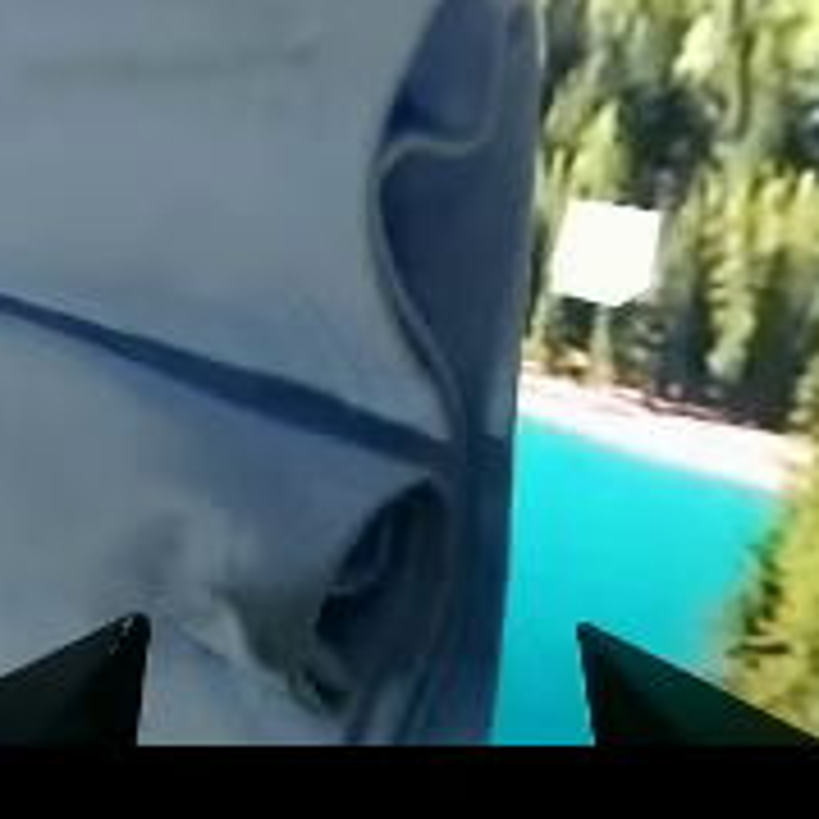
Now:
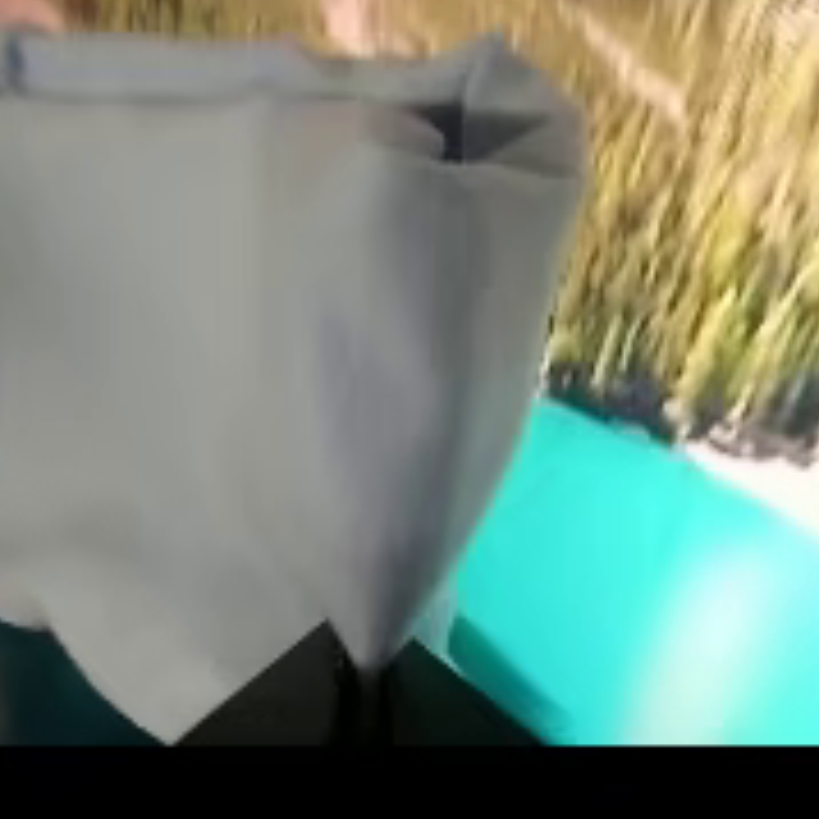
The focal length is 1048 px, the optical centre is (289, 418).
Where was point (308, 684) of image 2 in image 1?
on the gripper
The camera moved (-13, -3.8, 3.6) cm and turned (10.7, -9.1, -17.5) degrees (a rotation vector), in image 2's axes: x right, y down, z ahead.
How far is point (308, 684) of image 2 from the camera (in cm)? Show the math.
Same point in image 1: it moves with the camera, so can't triangulate
Depth ≈ 16.1 cm
